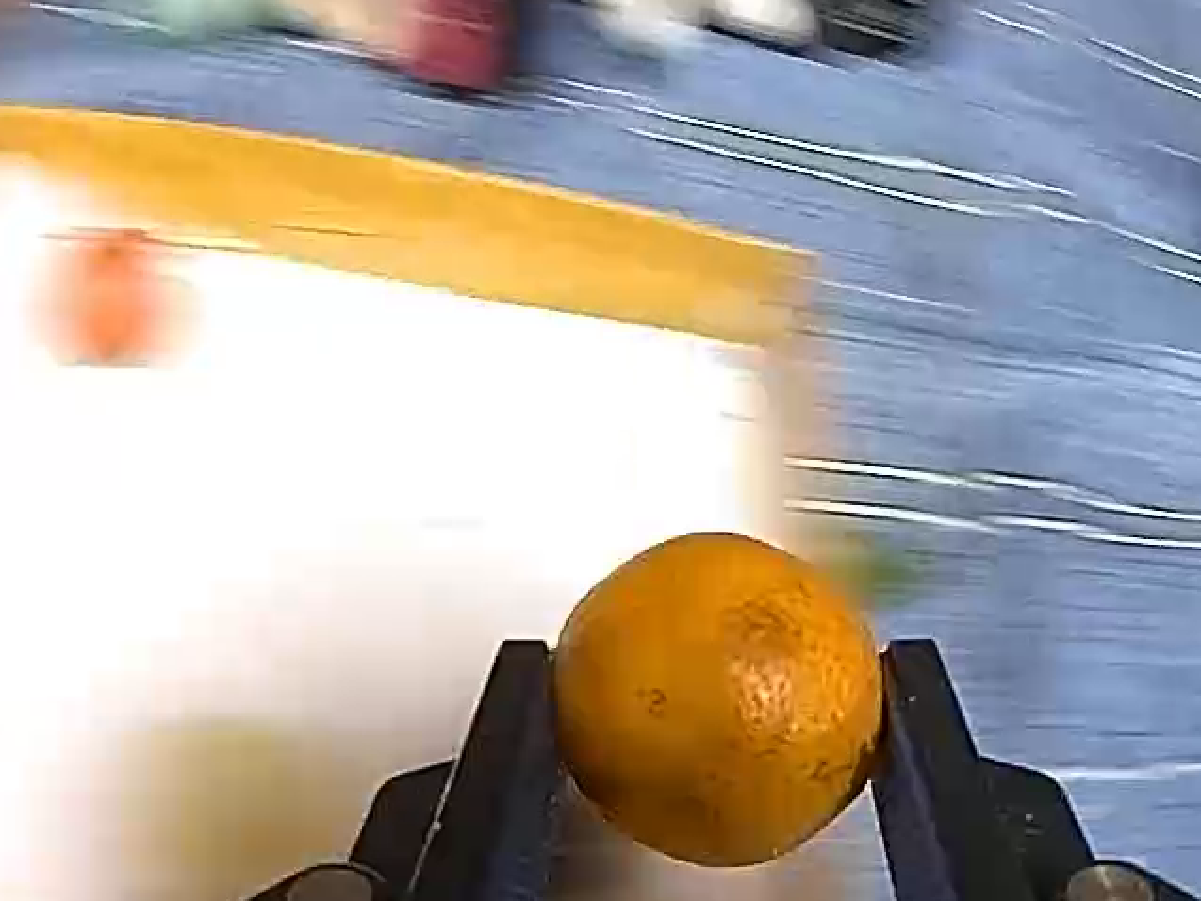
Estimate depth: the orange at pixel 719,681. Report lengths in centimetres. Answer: 10.8 cm.
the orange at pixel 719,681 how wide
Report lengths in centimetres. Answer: 3.4 cm.
